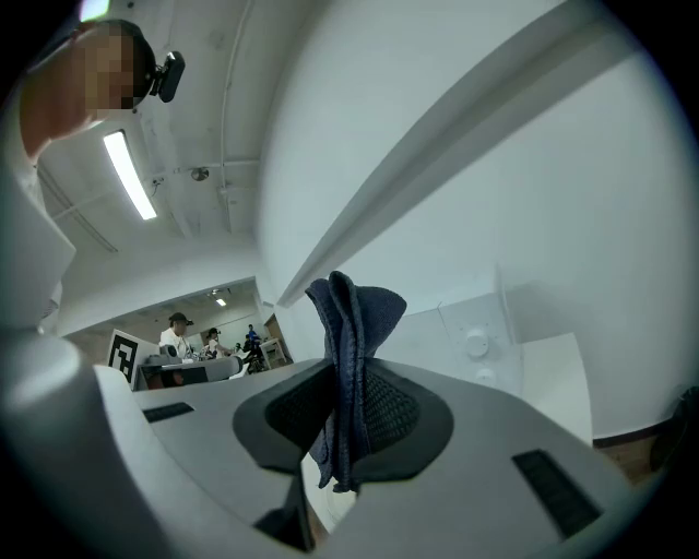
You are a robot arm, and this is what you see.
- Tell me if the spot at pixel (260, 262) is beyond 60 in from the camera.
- yes
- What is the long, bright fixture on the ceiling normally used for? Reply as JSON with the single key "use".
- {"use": "lighting the room"}
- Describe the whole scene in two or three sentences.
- A gripper holds a folded dark blue cloth between its black textured jaws in a white-walled room. A person with a blurred face and a head-mounted device is close by at the upper left. Other people, some wearing dark caps, can be seen in the background through a wide opening.
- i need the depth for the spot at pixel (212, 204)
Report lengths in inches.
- 86.3 in
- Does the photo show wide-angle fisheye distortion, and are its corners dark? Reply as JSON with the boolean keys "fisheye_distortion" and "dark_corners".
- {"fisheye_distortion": true, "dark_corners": true}
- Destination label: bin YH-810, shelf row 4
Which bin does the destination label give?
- The label gives bin YH-810.
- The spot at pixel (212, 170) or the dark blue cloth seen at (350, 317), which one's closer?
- the dark blue cloth seen at (350, 317)
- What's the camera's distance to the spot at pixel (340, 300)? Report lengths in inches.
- 3.7 in
